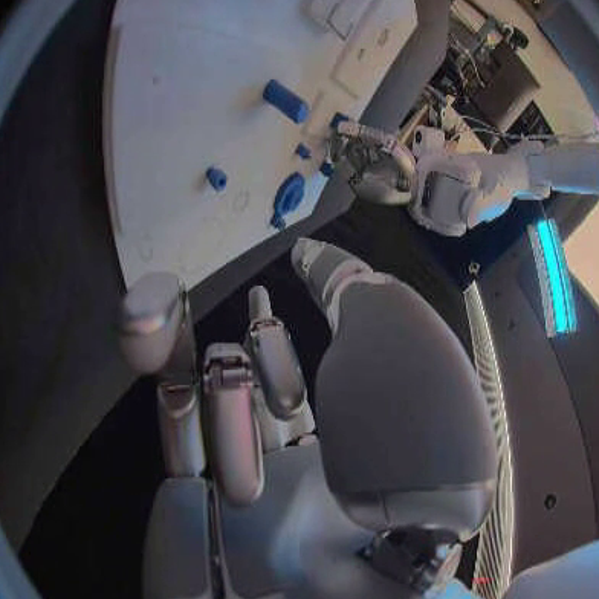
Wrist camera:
Please tell me the depth of the point at (494, 268) as seen from the camera. Answer: From the lens, the point at (494, 268) is about 2102mm away.
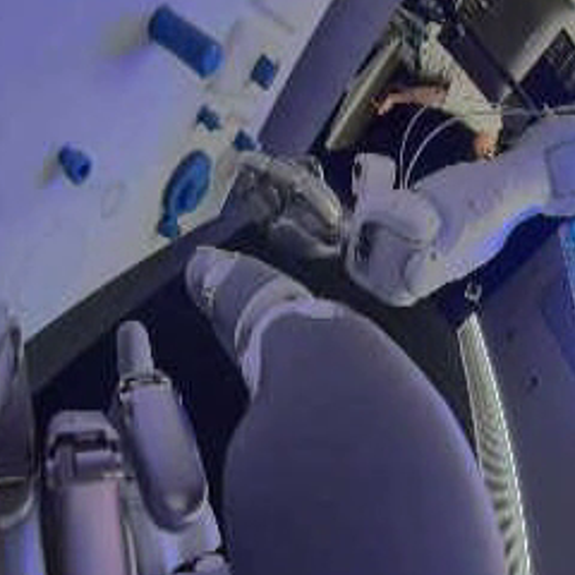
Please tell me the depth of the point at (267, 63) as seen from the camera. Answer: From the lens, the point at (267, 63) is about 267mm away.
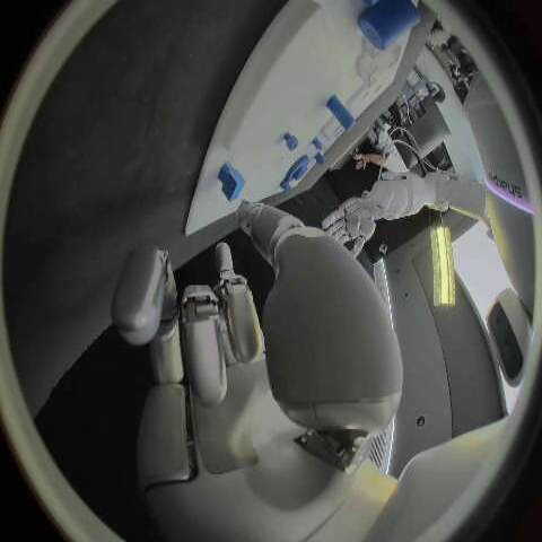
Please tell me the depth of the small blue block located at (230, 180) as seen from the camera. Answer: From the lens, the small blue block located at (230, 180) is about 129mm away.
